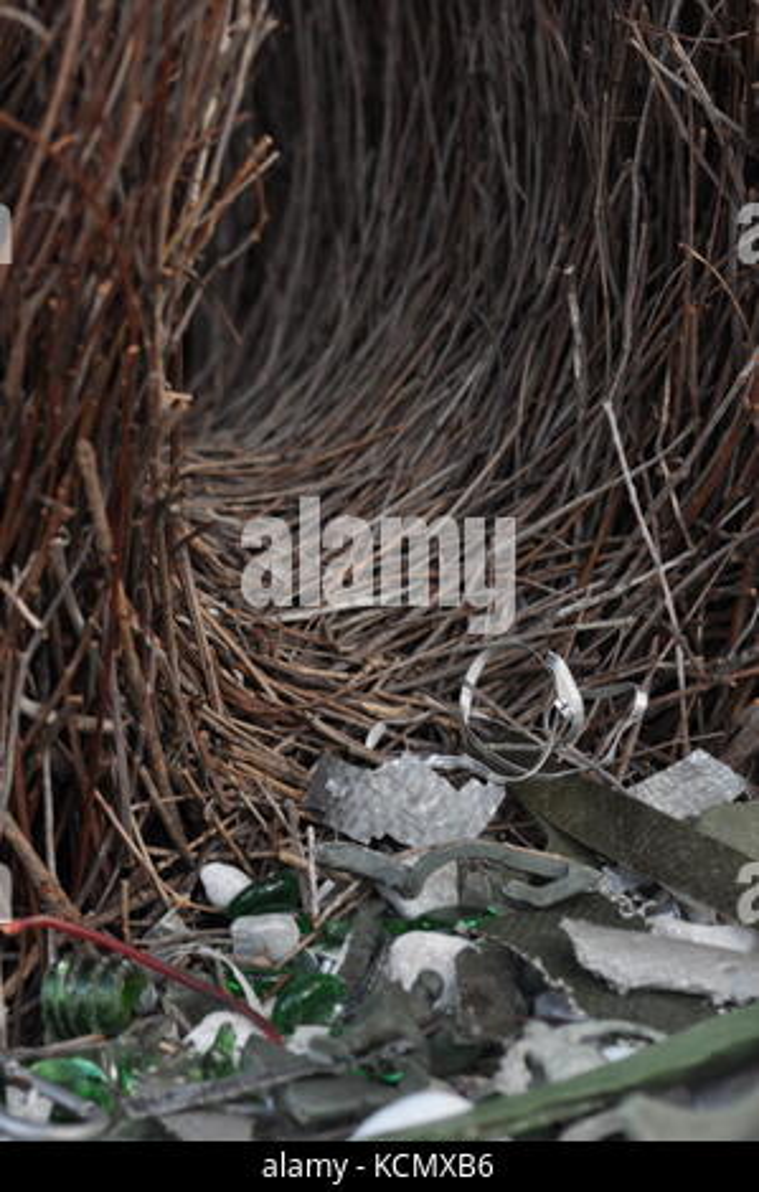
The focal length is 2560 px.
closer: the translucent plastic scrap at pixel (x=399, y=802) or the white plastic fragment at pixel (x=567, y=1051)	white plastic fragment
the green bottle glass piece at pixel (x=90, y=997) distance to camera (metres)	0.73
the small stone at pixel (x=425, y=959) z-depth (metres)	0.76
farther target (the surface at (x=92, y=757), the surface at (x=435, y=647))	surface at (x=435, y=647)
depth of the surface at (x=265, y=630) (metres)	0.90
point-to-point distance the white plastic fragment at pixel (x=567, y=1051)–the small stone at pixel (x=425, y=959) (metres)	0.06
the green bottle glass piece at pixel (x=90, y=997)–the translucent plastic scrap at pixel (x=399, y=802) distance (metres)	0.14
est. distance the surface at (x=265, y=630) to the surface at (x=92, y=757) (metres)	0.15
